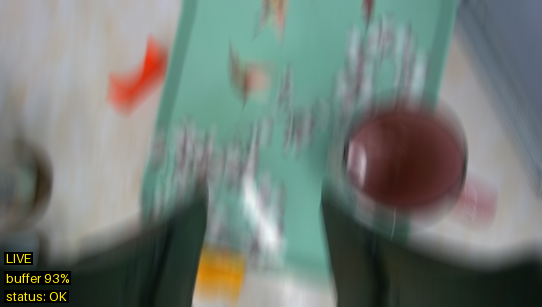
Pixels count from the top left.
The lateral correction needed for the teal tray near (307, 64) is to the right.
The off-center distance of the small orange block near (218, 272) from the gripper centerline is 5.6 centimeters left.
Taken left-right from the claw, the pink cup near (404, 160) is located 14.2 centimeters right.
